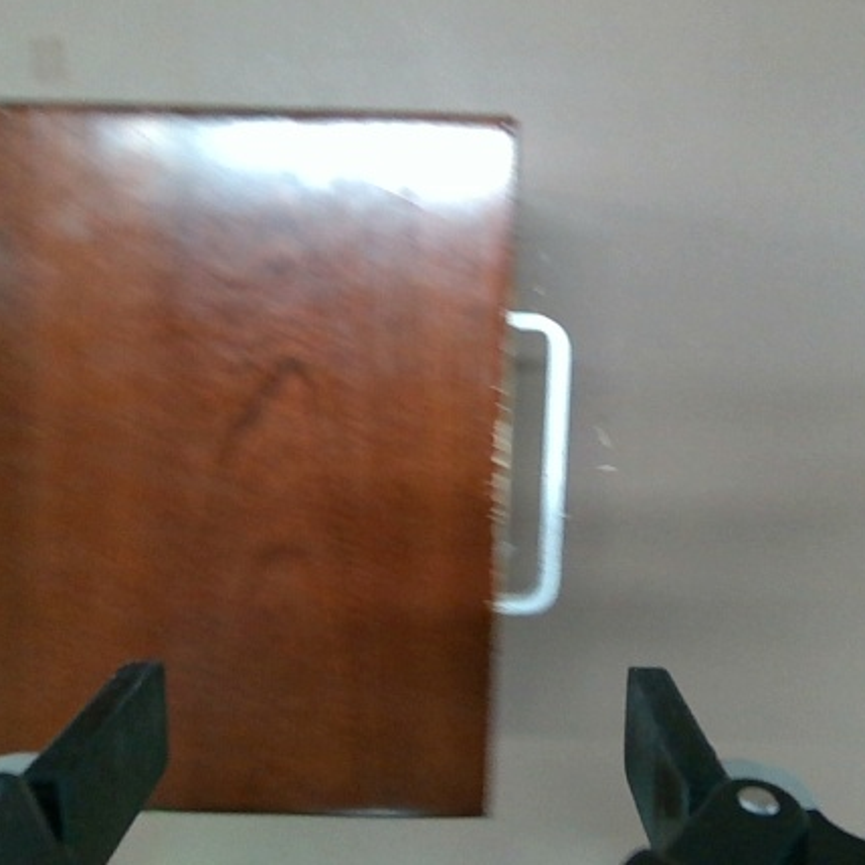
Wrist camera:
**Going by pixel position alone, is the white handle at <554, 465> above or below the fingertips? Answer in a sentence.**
In the photo, the white handle at <554, 465> is above the fingertips.

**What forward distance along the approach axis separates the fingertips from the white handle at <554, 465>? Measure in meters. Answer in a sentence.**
Counting only the direction the gripper points, the white handle at <554, 465> is ahead of the jaw tips by 0.417 meters.

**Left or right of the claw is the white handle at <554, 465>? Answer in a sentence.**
Measured against the claw, the white handle at <554, 465> lies right.

